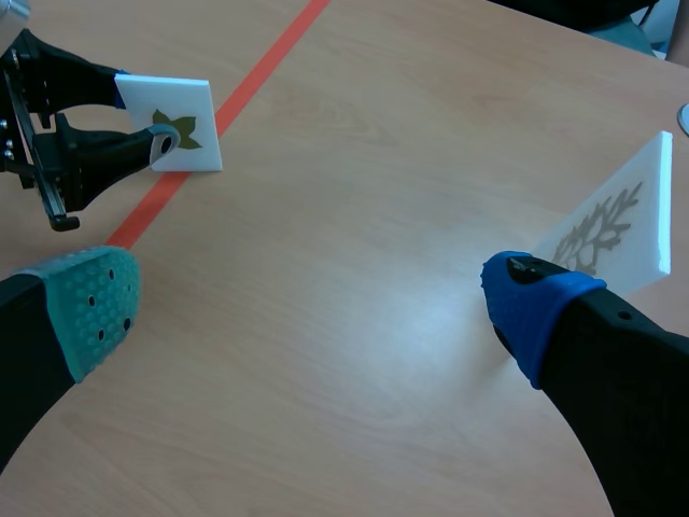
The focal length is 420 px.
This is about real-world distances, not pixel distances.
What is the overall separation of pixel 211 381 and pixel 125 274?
0.679ft

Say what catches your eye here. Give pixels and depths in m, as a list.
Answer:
- card (201,106): 0.311 m

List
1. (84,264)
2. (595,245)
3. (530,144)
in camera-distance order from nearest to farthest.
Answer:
(84,264), (595,245), (530,144)

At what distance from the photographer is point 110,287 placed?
9.9 centimetres

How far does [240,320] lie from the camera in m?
0.313

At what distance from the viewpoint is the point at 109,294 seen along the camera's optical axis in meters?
0.099

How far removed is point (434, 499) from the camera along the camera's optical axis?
0.887 feet

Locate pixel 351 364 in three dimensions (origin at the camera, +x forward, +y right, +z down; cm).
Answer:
(30.6, 0.0, 7.8)

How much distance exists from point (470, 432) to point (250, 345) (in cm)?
16.8

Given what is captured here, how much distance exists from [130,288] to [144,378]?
213 millimetres

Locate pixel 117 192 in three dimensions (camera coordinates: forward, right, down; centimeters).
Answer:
(35.3, -19.7, -5.4)

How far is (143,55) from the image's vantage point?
1.422 feet

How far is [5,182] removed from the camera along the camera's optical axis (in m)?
0.347

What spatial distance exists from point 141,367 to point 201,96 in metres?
0.198

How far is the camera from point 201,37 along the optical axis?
0.455 meters

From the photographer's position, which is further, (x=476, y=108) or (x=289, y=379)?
(x=476, y=108)

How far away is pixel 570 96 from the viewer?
0.471m

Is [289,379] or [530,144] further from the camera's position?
[530,144]
